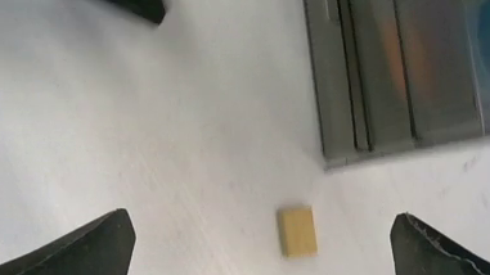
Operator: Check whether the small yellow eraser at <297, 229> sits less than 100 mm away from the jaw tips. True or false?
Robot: false
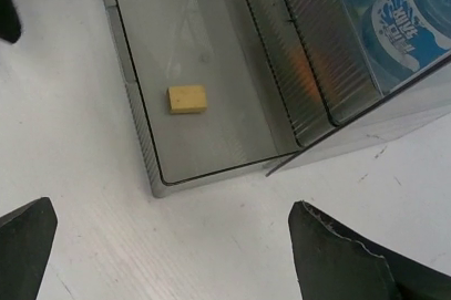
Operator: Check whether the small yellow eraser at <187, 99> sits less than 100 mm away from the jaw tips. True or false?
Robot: false
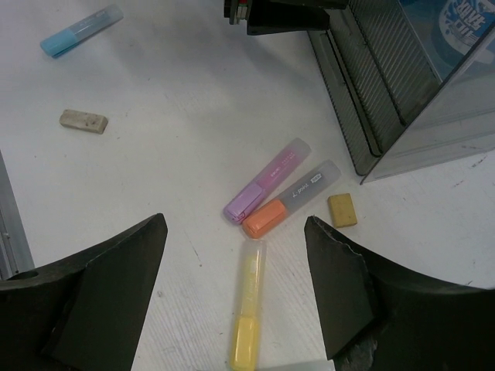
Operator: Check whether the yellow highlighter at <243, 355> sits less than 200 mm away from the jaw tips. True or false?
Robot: true
